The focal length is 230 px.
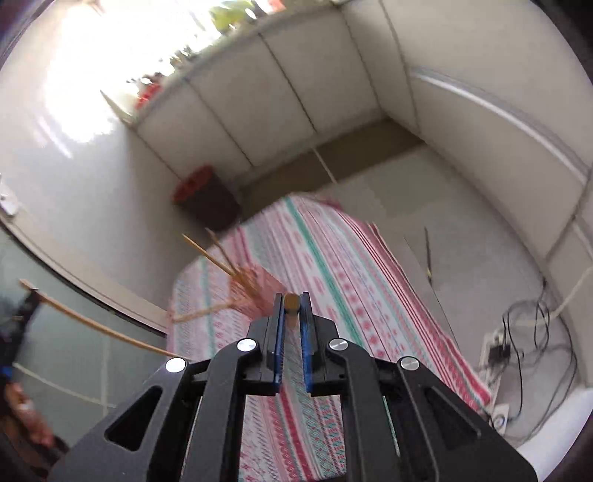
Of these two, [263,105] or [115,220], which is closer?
[115,220]

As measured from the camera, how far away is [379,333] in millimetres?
336

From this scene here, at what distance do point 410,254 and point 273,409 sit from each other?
0.58 metres

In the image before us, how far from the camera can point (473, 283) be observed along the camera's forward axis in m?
0.50

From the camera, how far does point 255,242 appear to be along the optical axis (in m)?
0.59

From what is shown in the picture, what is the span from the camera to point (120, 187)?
2.410 ft

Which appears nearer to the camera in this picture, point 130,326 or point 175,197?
point 130,326

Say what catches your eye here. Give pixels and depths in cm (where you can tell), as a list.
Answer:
- power strip (483,366)
- dark stick (428,256): 61.7 cm
- pink holder (265,286): 38.7 cm

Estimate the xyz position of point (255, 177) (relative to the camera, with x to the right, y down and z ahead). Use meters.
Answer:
(-0.219, -0.400, 1.302)

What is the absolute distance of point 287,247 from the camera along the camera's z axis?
540 mm

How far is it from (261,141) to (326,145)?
0.37 meters

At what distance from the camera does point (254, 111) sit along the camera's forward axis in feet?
3.25

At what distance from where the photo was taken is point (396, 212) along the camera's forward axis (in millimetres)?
761

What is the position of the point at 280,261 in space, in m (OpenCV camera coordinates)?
(-0.029, 0.037, 0.527)

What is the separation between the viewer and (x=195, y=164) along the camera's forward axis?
1.14 meters

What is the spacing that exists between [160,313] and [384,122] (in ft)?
4.60

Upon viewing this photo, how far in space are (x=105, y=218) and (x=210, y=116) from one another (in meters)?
0.70

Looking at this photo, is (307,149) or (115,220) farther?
(307,149)
